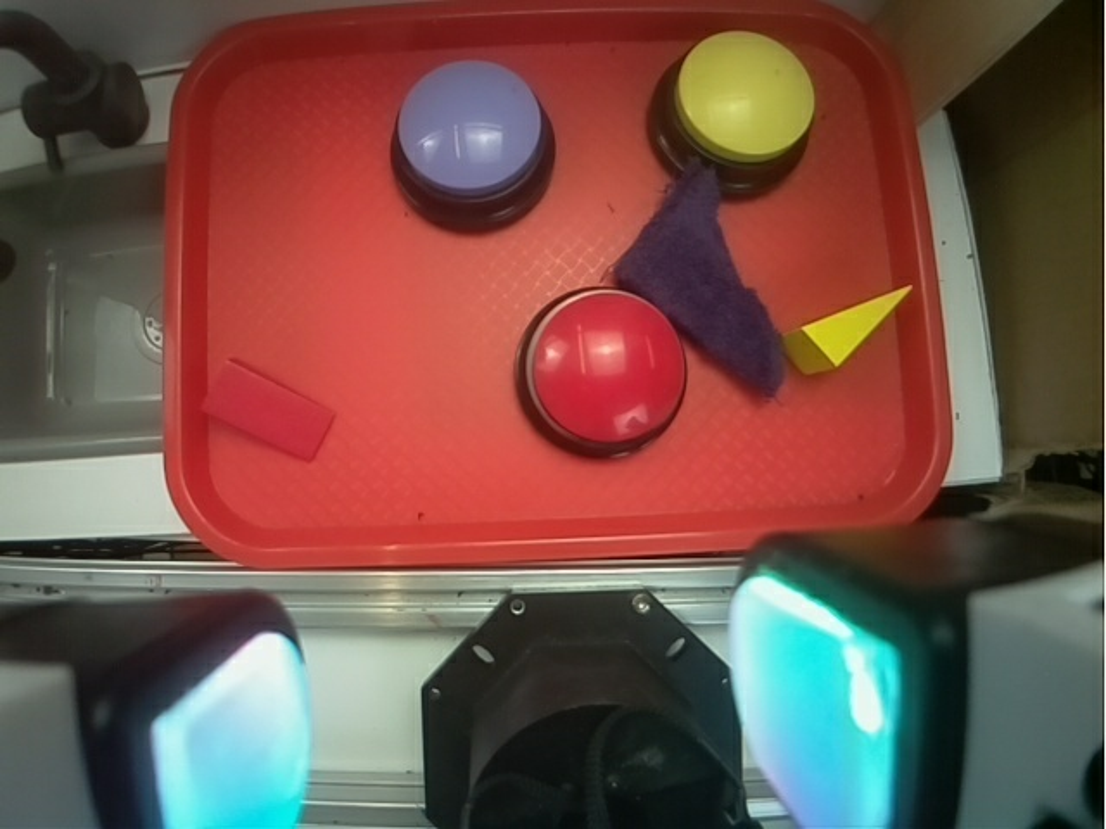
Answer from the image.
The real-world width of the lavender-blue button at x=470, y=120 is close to 0.07 meters.
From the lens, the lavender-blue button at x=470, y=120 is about 0.28 meters away.
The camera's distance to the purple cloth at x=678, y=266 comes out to 0.29 meters.
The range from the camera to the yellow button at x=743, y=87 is 0.28 meters.
